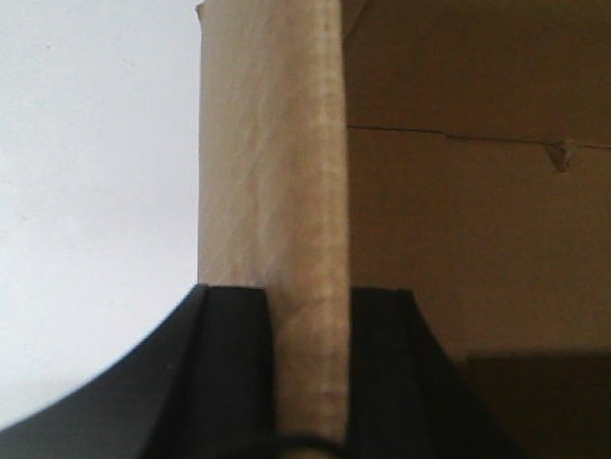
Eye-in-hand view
- Does the gap between the lens and the point at column 606, row 427 exceed 11 inches? (Y/N)
= Y
- Let me know how far beyond the point at column 281, row 151 the point at column 522, row 200 sits along the viewing direction. In inches, please.
= 11.2
- How much distance separates the camera from the point at column 174, row 433 in inches?
= 2.9
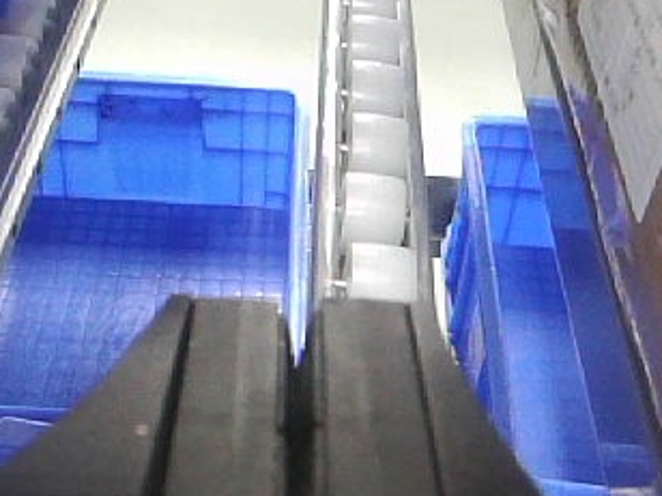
- Does the gap between the lens and the point at column 332, row 78 exceed 40 inches? (Y/N)
= N
- Let me know how far beyond the point at column 643, row 239 the point at column 1, row 76 sits along the viewing direction. In inches, please.
= 4.3
- How much distance separates the camera from the point at column 319, row 430 in inches?
= 3.5
